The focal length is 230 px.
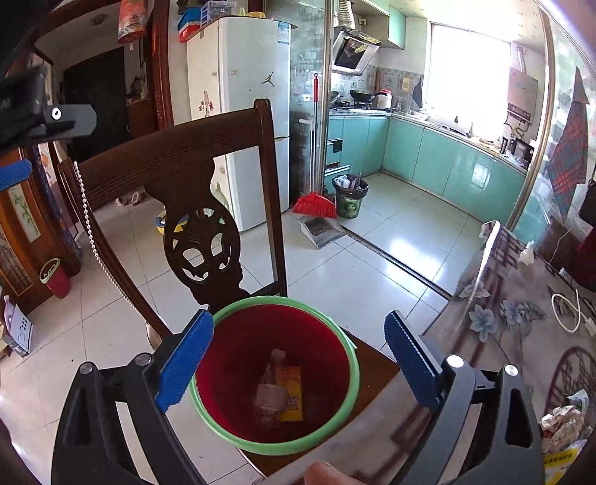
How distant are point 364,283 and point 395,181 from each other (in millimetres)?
1672

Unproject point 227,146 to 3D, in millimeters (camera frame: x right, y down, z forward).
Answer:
(-134, -199, 387)

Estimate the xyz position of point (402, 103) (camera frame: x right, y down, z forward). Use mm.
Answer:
(1365, -1936, 2323)

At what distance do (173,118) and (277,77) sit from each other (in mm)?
810

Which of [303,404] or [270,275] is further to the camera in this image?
[270,275]

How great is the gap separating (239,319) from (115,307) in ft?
4.19

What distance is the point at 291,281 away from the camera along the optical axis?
4.228ft

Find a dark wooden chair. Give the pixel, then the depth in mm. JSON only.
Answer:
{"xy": [178, 157], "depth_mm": 332}

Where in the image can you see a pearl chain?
[95, 250]

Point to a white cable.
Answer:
[566,309]

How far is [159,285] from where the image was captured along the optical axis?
48.28 inches

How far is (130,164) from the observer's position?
0.27m

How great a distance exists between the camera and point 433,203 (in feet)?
6.79

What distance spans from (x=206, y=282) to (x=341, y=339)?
11.93 inches

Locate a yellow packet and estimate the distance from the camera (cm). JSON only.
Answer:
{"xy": [292, 395], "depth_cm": 39.8}

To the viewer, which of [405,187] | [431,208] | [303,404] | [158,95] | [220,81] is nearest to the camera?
[303,404]

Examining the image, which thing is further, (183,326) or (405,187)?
(405,187)

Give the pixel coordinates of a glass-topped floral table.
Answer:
(522, 317)

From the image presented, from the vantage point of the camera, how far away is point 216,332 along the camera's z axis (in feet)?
1.10

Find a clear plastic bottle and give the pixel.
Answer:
(271, 388)

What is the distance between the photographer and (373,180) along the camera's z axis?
7.787 feet

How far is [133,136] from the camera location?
73.01 inches

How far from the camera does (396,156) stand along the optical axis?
2.36 meters
